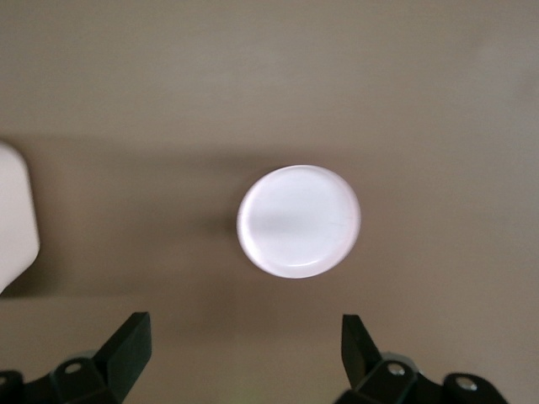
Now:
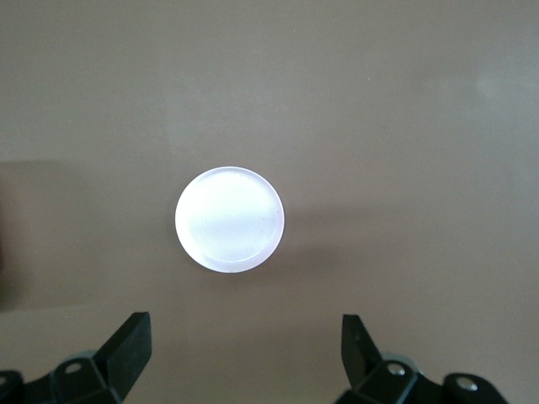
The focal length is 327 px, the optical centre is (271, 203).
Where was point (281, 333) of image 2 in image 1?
[333, 340]
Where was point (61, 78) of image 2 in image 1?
[117, 38]
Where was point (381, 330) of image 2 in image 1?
[434, 344]
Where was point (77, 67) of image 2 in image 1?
[138, 26]
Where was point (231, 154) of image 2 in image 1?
[308, 149]
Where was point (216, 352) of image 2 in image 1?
[263, 354]
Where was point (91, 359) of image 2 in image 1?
on the gripper
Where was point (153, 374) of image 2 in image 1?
[195, 371]
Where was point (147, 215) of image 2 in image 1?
[206, 209]
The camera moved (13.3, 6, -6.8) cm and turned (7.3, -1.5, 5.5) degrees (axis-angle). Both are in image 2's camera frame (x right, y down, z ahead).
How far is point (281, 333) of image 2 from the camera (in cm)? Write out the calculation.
Same point in image 1: (333, 340)
Lens distortion: small
With the camera's turn undone = (333, 340) rotated by (-7.3, 1.5, -5.5) degrees = (362, 385)
Shift in x = 362 − 281 = 81 px
Pixels from centre = 362 − 271 = 91 px
Depth = (focal length × move right − pixels from centre × move ahead) ÷ shift = (327 × 13.3 − 91 × (-6.8)) ÷ 81 = (4349.1 − (-618.8)) ÷ 81 = 4967.9 ÷ 81 = 61.3 cm
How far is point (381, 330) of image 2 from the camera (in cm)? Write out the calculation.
Same point in image 1: (434, 344)
Lens distortion: small
With the camera's turn undone = (434, 344) rotated by (-7.3, 1.5, -5.5) degrees = (472, 381)
Shift in x = 472 − 381 = 91 px
Pixels from centre = 472 − 271 = 201 px
Depth = (focal length × move right − pixels from centre × move ahead) ÷ shift = (327 × 13.3 − 201 × (-6.8)) ÷ 91 = (4349.1 − (-1366.8)) ÷ 91 = 5715.9 ÷ 91 = 62.8 cm
